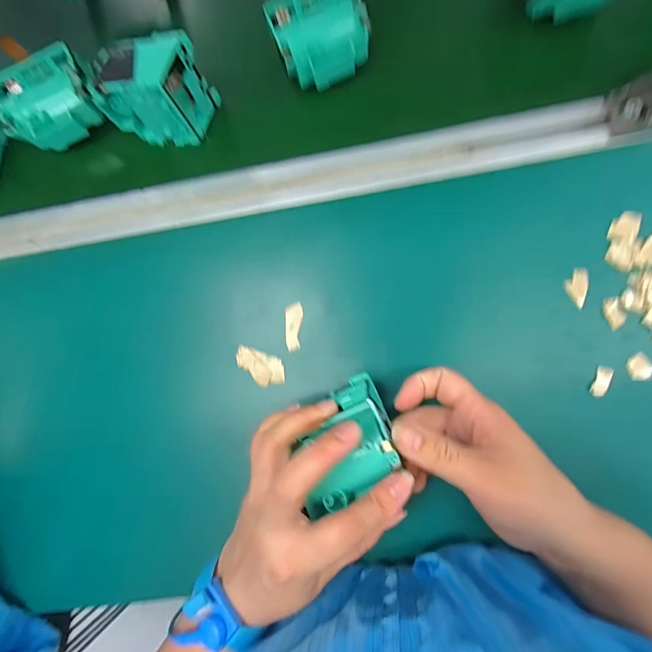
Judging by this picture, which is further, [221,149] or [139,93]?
[221,149]

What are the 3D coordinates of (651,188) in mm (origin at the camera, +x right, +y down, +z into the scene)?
(250, -106, 293)

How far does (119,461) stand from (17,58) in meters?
0.398

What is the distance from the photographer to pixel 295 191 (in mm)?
324

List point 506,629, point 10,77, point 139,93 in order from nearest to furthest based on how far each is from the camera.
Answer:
point 506,629, point 139,93, point 10,77

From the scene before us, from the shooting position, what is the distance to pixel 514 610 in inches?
8.24

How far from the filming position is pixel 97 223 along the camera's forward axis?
343 mm

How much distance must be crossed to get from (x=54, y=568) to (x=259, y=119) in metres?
0.443

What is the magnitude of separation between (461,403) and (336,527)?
10.7 cm

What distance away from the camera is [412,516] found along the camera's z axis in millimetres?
307

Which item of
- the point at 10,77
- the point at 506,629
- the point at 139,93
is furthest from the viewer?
the point at 10,77

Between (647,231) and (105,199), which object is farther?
(105,199)

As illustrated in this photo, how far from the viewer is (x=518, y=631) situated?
7.71 inches

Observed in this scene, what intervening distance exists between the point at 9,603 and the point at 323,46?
51.0 cm

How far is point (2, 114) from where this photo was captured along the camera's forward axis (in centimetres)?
31.7

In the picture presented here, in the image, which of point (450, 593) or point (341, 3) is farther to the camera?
point (341, 3)

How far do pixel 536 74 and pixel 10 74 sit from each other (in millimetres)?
447

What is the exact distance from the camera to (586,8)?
0.969ft

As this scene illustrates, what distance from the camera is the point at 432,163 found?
1.028ft

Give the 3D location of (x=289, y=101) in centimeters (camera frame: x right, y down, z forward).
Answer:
(-3.2, -19.8, 33.7)

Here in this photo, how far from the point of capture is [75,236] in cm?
34.7

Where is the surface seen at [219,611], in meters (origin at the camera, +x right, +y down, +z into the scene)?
(-0.066, 0.176, 0.242)

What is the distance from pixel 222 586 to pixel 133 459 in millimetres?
255
